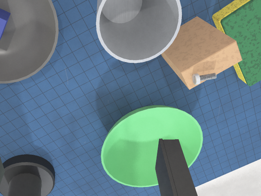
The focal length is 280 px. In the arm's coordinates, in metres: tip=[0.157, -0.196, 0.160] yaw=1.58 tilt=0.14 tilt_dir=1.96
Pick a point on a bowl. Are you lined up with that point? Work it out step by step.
Bowl: pixel (14, 48)
Where the gripper would land: (64, 4)
Error right in the image ≈ -0.064 m
Error up in the image ≈ -0.047 m
Image right, in the arm's axes = (cos(yaw), sin(yaw)) = (cos(1.58), sin(1.58)) = (-0.009, 1.000)
Image up, in the arm's axes = (-sin(yaw), cos(yaw)) = (-1.000, -0.009)
Move = error right × image right + error up × image up = -0.064 × (-0.009, 1.000) + (-0.047) × (-1.000, -0.009) = (0.048, -0.064) m
Goal = tip + move = (0.157, -0.196) + (0.048, -0.064) = (0.205, -0.260) m
Length of the move = √(0.048² + (-0.064)²) = 0.080 m
Lined up (within 0.02 m)? 0.080 ≥ 0.02, so no
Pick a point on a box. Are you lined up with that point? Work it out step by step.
Box: pixel (200, 51)
Where the gripper would land: (64, 4)
Error right in the image ≈ 0.139 m
Error up in the image ≈ -0.037 m
Image right, in the arm's axes = (cos(yaw), sin(yaw)) = (cos(1.58), sin(1.58)) = (-0.009, 1.000)
Image up, in the arm's axes = (-sin(yaw), cos(yaw)) = (-1.000, -0.009)
Move = error right × image right + error up × image up = 0.139 × (-0.009, 1.000) + (-0.037) × (-1.000, -0.009) = (0.036, 0.139) m
Goal = tip + move = (0.157, -0.196) + (0.036, 0.139) = (0.193, -0.057) m
Length of the move = √(0.036² + 0.139²) = 0.144 m
Lined up (within 0.02 m)? 0.144 ≥ 0.02, so no
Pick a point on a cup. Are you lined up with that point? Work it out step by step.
Cup: pixel (137, 27)
Where the gripper would land: (64, 4)
Error right in the image ≈ 0.082 m
Error up in the image ≈ -0.024 m
Image right, in the arm's axes = (cos(yaw), sin(yaw)) = (cos(1.58), sin(1.58)) = (-0.009, 1.000)
Image up, in the arm's axes = (-sin(yaw), cos(yaw)) = (-1.000, -0.009)
Move = error right × image right + error up × image up = 0.082 × (-0.009, 1.000) + (-0.024) × (-1.000, -0.009) = (0.023, 0.082) m
Goal = tip + move = (0.157, -0.196) + (0.023, 0.082) = (0.180, -0.114) m
Length of the move = √(0.023² + 0.082²) = 0.085 m
Lined up (within 0.02 m)? 0.085 ≥ 0.02, so no
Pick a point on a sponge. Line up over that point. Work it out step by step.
Sponge: pixel (251, 36)
Where the gripper would land: (64, 4)
Error right in the image ≈ 0.230 m
Error up in the image ≈ -0.043 m
Image right, in the arm's axes = (cos(yaw), sin(yaw)) = (cos(1.58), sin(1.58)) = (-0.009, 1.000)
Image up, in the arm's axes = (-sin(yaw), cos(yaw)) = (-1.000, -0.009)
Move = error right × image right + error up × image up = 0.230 × (-0.009, 1.000) + (-0.043) × (-1.000, -0.009) = (0.041, 0.230) m
Goal = tip + move = (0.157, -0.196) + (0.041, 0.230) = (0.198, 0.034) m
Length of the move = √(0.041² + 0.230²) = 0.234 m
Lined up before the move (within 0.02 m)? 0.234 ≥ 0.02, so no
